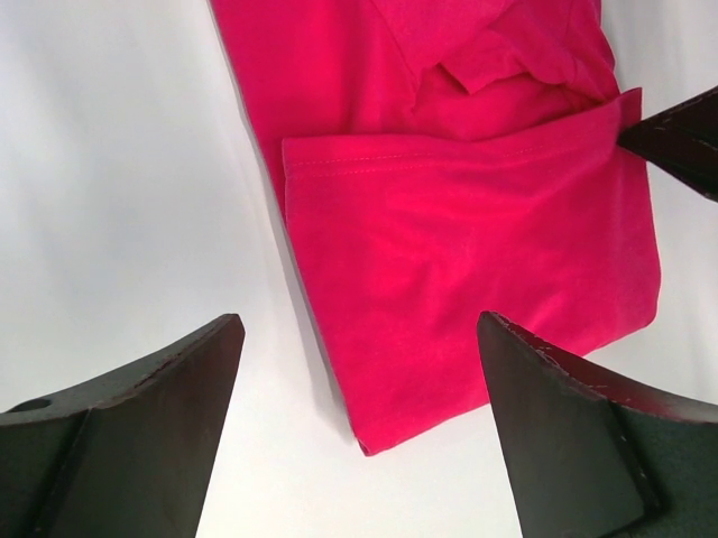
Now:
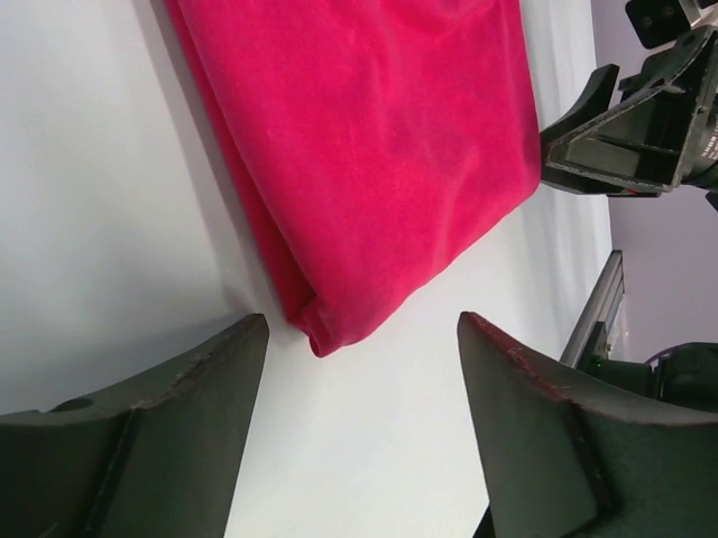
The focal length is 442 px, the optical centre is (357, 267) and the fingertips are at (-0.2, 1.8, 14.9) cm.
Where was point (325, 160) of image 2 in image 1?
[376, 345]
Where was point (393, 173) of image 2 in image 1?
[435, 344]
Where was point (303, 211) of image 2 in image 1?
[354, 377]
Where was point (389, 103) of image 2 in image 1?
[448, 289]
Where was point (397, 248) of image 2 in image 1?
[432, 395]
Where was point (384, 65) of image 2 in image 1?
[444, 267]
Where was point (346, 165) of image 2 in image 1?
[392, 345]
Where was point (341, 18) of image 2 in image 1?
[403, 248]
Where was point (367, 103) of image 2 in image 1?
[420, 300]
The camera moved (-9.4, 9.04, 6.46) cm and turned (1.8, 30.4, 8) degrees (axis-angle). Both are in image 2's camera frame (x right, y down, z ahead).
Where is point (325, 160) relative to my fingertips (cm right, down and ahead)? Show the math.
Same point in image 1: (376, 345)
Lens distortion: small
With the camera's turn undone = (376, 345) rotated by (-1.8, -30.4, -8) degrees = (137, 385)
Parallax in y = 385 − 160 = 225 px
Pixels from centre = 385 − 267 = 118 px
Depth = (focal length × move down − pixels from centre × move ahead) / parallax = (442 × 9.04 − 118 × 6.46) / 225 = (3995.68 − 762.28) / 225 = 3233.4 / 225 = 14.4 cm
Right of the camera = (x − centre x) × depth / focal length = (325 − 357) × 14.4 / 442 = -1.0 cm
Down from the camera = (y − centre y) × depth / focal length = (160 − 267) × 14.4 / 442 = -3.5 cm
Offset = (right, down, depth) − fingertips = (-1.0, -3.5, 14.4) − (-0.2, 1.8, 14.9) = (-0.8, -5.3, -0.5) cm
Between the fingers? no
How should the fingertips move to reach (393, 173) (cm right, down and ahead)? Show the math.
Same point in image 1: (435, 344)
Lens distortion: small
With the camera's turn undone = (435, 344) rotated by (-1.8, -30.4, -8) degrees = (205, 367)
Parallax in y = 367 − 173 = 194 px
Pixels from centre = 367 − 267 = 100 px
Depth = (focal length × move down − pixels from centre × move ahead) / parallax = (442 × 9.04 − 100 × 6.46) / 194 = (3995.68 − 646) / 194 = 3349.68 / 194 = 17.3 cm
Right of the camera = (x − centre x) × depth / focal length = (393 − 357) × 17.3 / 442 = 1.4 cm
Down from the camera = (y − centre y) × depth / focal length = (173 − 267) × 17.3 / 442 = -3.7 cm
Offset = (right, down, depth) − fingertips = (1.4, -3.7, 17.3) − (-0.2, 1.8, 14.9) = (1.6, -5.5, 2.4) cm
Between the fingers? no
